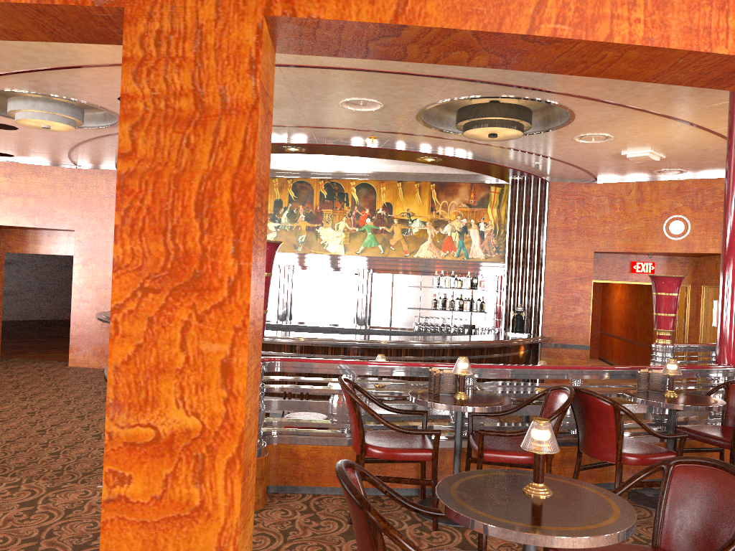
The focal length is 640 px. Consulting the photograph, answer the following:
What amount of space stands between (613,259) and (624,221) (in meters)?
0.88

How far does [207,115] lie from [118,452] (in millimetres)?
853

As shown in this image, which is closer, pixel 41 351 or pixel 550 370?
pixel 550 370

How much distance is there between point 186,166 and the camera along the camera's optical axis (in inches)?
61.4

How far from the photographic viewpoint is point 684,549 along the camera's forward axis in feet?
7.68

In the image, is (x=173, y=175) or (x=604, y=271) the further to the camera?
(x=604, y=271)

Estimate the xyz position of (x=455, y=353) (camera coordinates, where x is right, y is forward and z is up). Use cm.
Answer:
(121, 874, -95)

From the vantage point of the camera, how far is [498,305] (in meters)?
10.8

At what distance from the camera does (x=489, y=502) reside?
204 centimetres

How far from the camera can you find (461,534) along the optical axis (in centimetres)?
360

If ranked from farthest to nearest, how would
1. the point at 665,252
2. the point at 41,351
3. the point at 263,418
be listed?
the point at 41,351
the point at 665,252
the point at 263,418

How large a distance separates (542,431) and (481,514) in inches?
14.7

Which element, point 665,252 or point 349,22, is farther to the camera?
point 665,252

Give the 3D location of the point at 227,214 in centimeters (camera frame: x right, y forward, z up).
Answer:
(-34, 156, 17)

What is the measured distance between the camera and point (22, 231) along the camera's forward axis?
12.0 meters

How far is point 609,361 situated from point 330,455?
13203 mm

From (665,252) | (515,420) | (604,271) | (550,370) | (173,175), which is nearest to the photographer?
(173,175)

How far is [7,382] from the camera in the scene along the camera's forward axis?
31.5 ft

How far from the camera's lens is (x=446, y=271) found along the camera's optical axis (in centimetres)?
1087

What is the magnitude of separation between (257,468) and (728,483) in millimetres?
2509

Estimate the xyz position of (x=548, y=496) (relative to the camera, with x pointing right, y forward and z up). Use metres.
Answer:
(0.61, 2.13, -0.71)

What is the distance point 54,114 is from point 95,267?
4.65 metres

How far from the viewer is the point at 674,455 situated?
3886 mm
